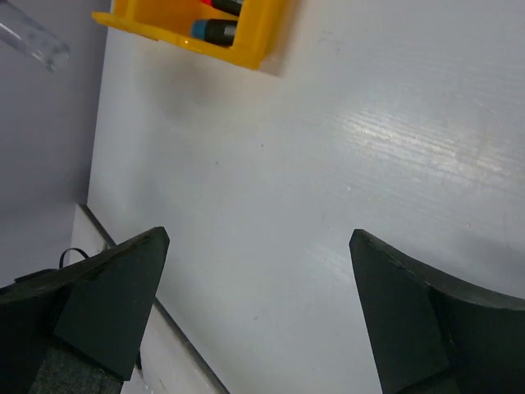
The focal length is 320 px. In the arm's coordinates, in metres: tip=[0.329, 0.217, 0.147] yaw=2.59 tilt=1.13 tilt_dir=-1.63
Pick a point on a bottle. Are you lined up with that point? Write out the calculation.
Bottle: at (217, 32)
Going straight down, the gripper lands at: (383, 227)
Gap right in the image ≈ -0.171 m
Gap up in the image ≈ 0.206 m
Image right, in the arm's axes = (cos(yaw), sin(yaw)) = (cos(2.59), sin(2.59)) = (-0.852, 0.524)
Image up, in the arm's axes = (-sin(yaw), cos(yaw)) = (-0.524, -0.852)
Move = gap right × image right + gap up × image up = -0.171 × (-0.852, 0.524) + 0.206 × (-0.524, -0.852) = (0.038, -0.265) m
Target = tip + move = (0.329, 0.217) + (0.038, -0.265) = (0.367, -0.048) m
Length of the move = √(0.038² + (-0.265)²) = 0.268 m
Lined up (within 0.02 m)? 0.268 ≥ 0.02, so no
